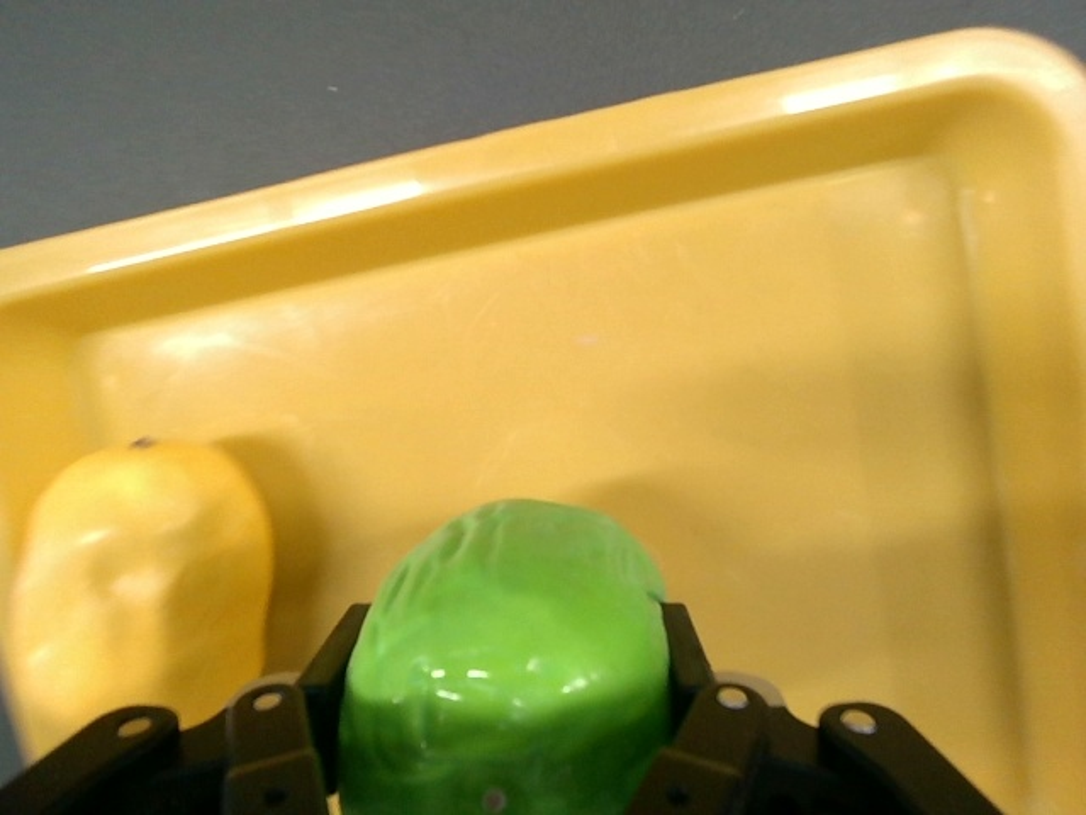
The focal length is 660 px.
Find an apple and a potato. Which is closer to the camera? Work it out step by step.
Apple: pixel (509, 646), depth ≈ 10.8 cm
Potato: pixel (145, 569), depth ≈ 15.5 cm
Compare the depths: 10.8 < 15.5
Closer: apple
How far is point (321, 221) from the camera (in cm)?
17.6
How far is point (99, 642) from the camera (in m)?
0.15
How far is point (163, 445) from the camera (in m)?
0.17
